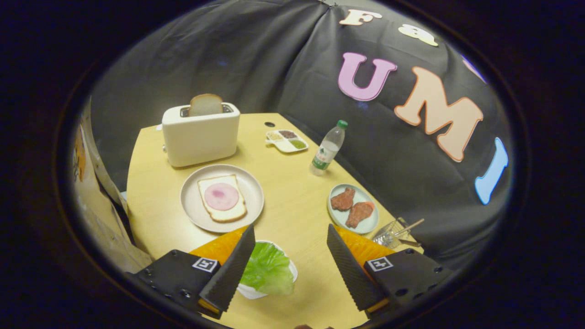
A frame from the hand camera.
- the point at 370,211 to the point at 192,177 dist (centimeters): 53.6
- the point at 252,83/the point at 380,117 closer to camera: point at 380,117
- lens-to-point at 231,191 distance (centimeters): 33.2
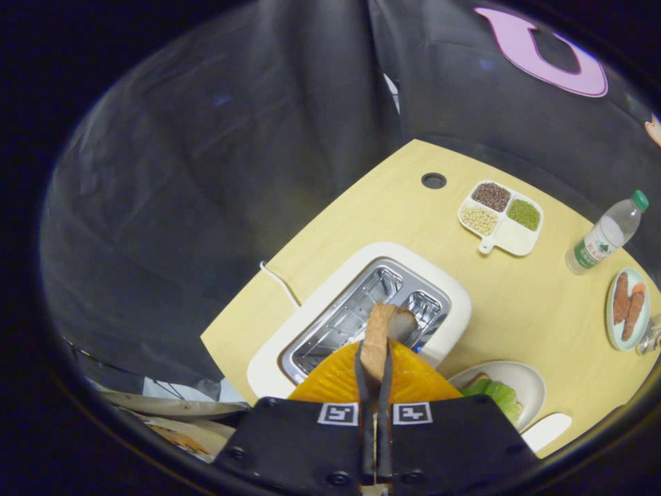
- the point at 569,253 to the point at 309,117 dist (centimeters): 69.4
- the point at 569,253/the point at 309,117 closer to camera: point at 569,253
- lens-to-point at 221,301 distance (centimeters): 76.2
